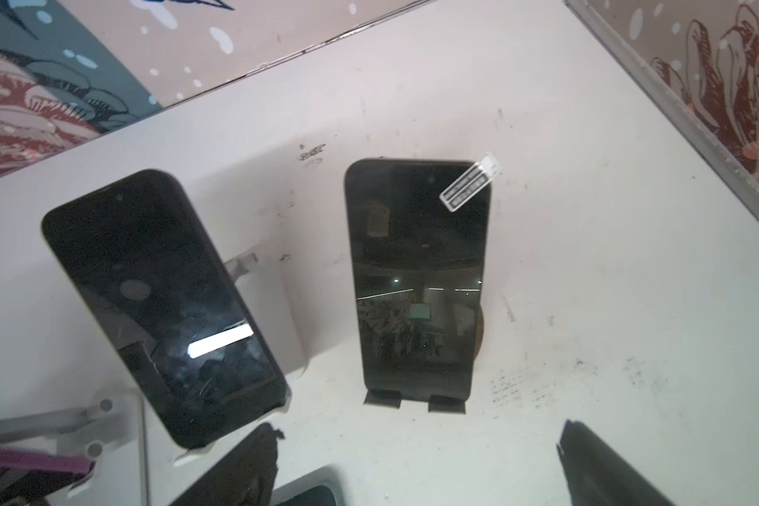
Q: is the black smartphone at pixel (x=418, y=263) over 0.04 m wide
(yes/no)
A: yes
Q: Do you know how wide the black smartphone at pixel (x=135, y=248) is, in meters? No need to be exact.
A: 0.07
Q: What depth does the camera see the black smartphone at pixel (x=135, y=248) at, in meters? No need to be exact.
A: 0.17
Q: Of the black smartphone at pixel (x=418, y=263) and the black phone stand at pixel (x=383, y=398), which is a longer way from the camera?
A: black phone stand
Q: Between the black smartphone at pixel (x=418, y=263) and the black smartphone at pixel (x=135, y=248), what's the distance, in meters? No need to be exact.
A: 0.16
